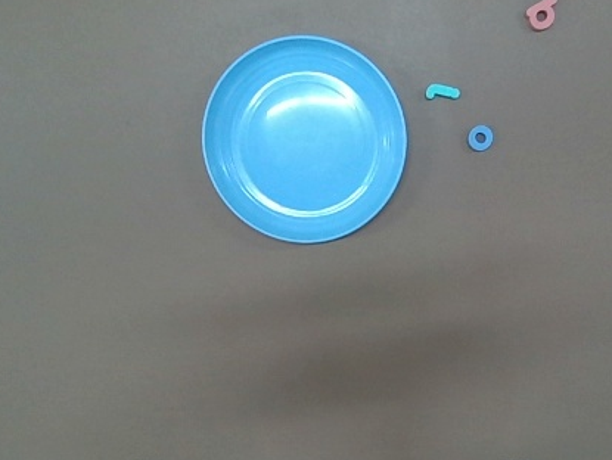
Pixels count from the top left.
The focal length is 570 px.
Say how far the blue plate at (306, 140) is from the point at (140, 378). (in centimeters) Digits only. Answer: 31.2
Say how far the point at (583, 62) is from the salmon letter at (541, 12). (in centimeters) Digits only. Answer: 6.5
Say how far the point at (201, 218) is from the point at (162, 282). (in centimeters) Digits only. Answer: 8.0
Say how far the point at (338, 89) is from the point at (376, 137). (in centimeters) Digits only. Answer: 6.0
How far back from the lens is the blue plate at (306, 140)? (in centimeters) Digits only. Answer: 57.9
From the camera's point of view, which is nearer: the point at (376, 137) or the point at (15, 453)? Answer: point at (376, 137)
